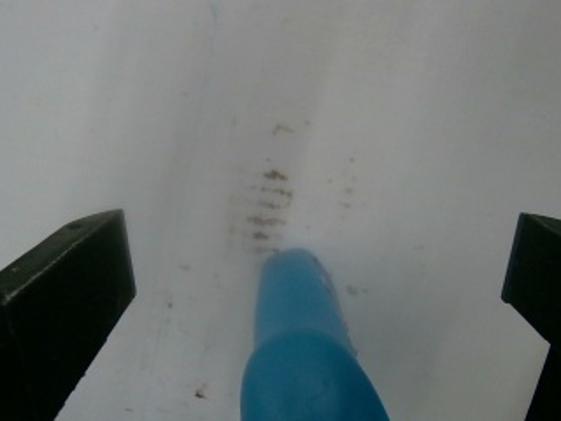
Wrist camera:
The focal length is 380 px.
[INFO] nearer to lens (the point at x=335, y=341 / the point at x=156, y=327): the point at x=335, y=341
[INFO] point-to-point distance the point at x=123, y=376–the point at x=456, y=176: 29cm
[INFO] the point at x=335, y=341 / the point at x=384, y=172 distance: 16cm
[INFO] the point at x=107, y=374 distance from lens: 29cm
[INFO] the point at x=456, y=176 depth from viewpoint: 28cm
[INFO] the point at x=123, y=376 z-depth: 29cm
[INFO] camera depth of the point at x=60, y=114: 27cm
